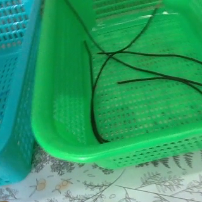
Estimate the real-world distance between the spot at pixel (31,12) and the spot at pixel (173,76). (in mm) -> 224
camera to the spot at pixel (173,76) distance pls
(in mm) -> 368
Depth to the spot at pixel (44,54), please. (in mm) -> 317
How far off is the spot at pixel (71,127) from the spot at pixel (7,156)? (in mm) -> 73
